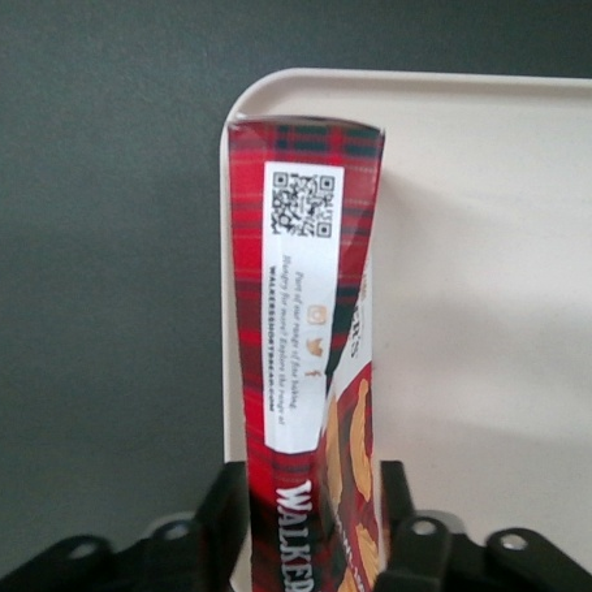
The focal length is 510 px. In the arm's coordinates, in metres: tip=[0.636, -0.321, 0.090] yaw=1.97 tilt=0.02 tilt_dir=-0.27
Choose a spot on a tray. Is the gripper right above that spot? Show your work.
Tray: at (566, 250)
Where the gripper would land: (308, 480)
Gap right in the image: about 0.112 m
Gap up in the image: about 0.069 m
Image right, in the arm's axes = (cos(yaw), sin(yaw)) = (cos(1.97), sin(1.97)) = (-0.389, 0.921)
Image up, in the arm's axes = (-sin(yaw), cos(yaw)) = (-0.921, -0.389)
Move = gap right * image right + gap up * image up = 0.112 * (-0.389, 0.921) + 0.069 * (-0.921, -0.389) = (-0.107, 0.076) m
Target = tip + move = (0.636, -0.321) + (-0.107, 0.076) = (0.529, -0.245) m
Length of the move = sqrt((-0.107)^2 + 0.076^2) = 0.131 m
Lined up (within 0.02 m)? 0.131 >= 0.02, so no
